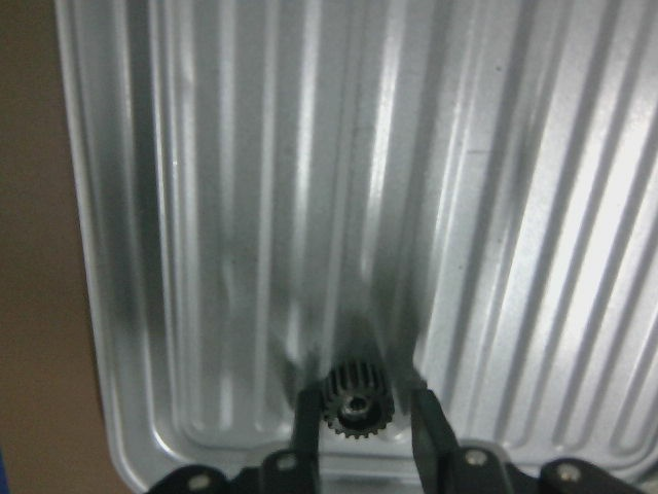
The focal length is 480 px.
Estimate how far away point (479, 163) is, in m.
0.13
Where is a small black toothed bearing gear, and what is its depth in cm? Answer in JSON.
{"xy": [360, 409], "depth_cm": 14.8}
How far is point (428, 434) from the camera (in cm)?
12.9
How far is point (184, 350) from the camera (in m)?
0.15
